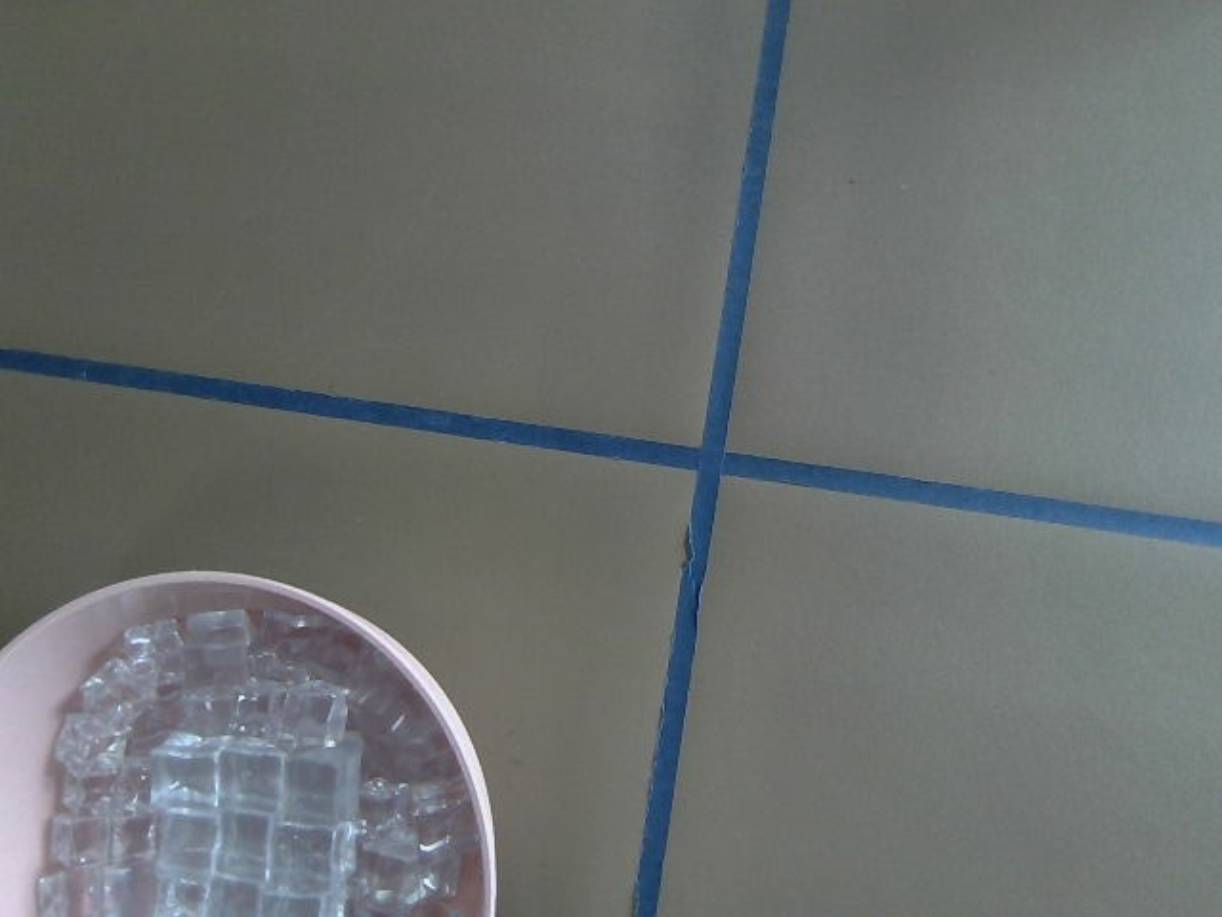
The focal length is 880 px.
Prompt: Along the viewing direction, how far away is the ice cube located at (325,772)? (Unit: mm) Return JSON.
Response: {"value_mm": 328}

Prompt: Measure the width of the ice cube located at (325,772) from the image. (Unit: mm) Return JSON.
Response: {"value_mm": 27}

